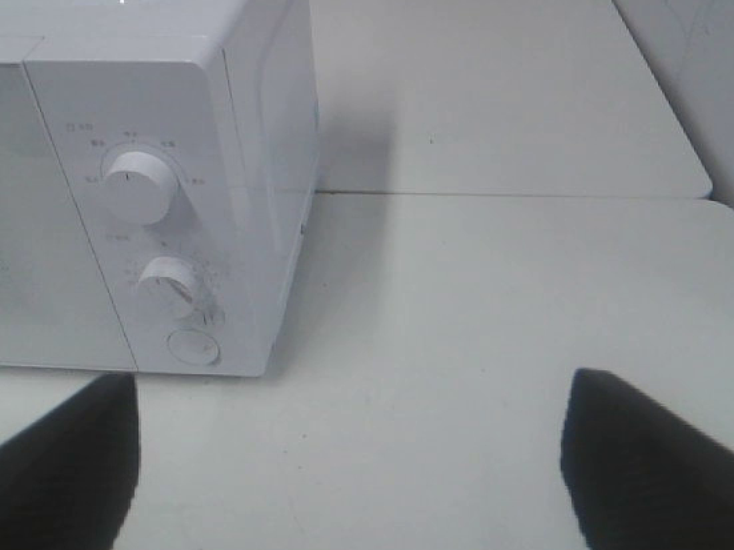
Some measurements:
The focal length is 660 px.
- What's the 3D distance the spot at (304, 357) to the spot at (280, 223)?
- 0.104 metres
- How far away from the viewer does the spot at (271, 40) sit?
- 0.441 metres
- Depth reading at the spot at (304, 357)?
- 0.506 metres
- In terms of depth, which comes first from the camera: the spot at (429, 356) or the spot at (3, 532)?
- The spot at (3, 532)
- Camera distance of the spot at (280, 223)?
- 0.490 metres
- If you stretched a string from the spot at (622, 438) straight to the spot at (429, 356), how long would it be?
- 0.405 metres
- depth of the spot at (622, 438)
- 0.101 metres
